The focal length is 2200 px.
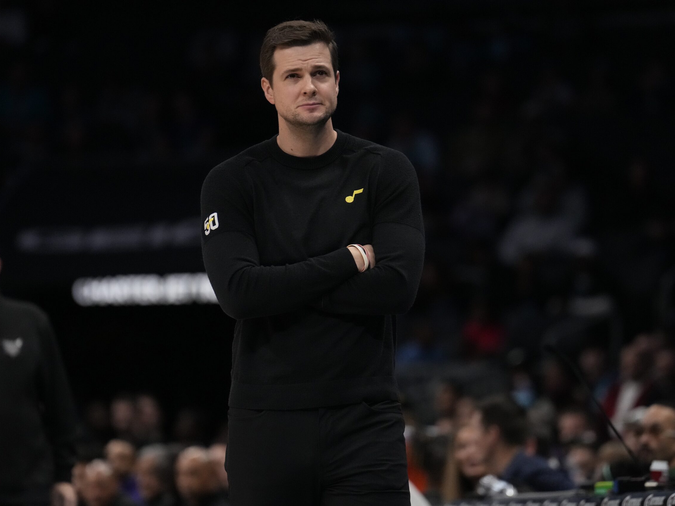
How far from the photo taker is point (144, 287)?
79.2 ft

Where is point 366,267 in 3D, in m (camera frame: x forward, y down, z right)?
(6.23, 0.04, 0.08)

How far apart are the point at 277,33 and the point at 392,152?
1.74 ft

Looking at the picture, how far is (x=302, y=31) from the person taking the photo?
6.33m

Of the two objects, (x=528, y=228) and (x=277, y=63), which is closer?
(x=277, y=63)

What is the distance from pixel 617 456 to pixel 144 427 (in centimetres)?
1309

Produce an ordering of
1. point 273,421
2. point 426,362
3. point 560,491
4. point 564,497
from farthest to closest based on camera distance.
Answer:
point 426,362 > point 560,491 > point 564,497 > point 273,421

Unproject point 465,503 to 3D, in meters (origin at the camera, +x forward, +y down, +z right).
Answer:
(10.26, 1.17, 0.60)

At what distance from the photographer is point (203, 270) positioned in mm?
23191

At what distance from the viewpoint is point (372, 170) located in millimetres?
6508

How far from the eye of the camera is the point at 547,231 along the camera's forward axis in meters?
24.1

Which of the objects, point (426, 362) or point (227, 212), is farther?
point (426, 362)

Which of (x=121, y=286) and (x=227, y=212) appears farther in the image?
(x=121, y=286)

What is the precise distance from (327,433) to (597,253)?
1734 centimetres

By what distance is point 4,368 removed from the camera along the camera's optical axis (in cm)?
975

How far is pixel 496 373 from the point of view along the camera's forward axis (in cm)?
2090

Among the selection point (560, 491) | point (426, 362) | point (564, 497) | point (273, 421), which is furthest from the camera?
point (426, 362)

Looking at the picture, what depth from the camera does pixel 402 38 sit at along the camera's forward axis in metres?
30.9

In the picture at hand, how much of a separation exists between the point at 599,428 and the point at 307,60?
12768 millimetres

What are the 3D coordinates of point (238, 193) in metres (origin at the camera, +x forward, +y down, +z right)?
(6.40, -0.17, -0.29)

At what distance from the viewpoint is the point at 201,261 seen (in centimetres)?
2341

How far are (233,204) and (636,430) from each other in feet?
21.9

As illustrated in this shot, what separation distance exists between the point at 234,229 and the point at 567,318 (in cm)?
1587
